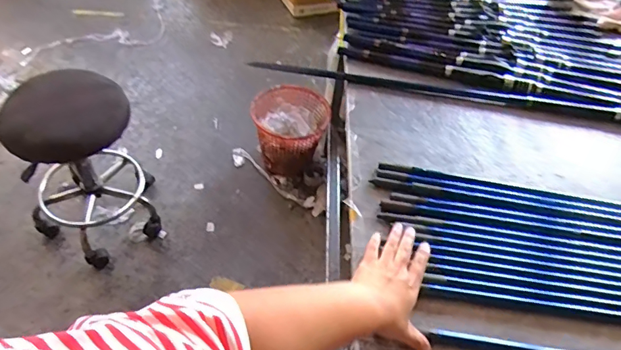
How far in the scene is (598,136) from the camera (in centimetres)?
84.7

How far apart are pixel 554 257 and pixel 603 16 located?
0.747 meters

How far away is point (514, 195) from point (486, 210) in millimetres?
70

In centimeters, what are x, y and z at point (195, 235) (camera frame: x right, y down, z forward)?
(-37.0, 19.6, 149.1)

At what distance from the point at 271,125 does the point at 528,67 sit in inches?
33.81

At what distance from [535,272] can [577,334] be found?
3.59 inches

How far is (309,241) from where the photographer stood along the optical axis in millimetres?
1537

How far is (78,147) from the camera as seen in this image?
1.101 meters

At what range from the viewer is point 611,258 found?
0.674 metres

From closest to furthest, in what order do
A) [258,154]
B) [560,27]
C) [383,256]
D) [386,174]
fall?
[383,256] < [386,174] < [560,27] < [258,154]

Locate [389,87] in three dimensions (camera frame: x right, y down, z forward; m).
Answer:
(0.150, -0.167, 0.883)

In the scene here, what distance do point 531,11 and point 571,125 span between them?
0.378 m

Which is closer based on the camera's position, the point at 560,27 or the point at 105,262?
the point at 560,27

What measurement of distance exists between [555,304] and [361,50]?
1.863 feet

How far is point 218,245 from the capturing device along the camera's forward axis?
1476 mm

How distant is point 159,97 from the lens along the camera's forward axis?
1.884 m

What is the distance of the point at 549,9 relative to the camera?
1.110 m

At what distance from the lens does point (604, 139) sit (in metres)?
0.843

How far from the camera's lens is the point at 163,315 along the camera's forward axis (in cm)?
28.8

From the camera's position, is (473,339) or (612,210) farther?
(612,210)

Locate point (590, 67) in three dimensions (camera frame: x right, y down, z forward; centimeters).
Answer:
(58.0, -22.3, 96.0)

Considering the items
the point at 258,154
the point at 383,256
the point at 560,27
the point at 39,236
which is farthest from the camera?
the point at 258,154

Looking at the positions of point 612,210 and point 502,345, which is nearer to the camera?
point 502,345
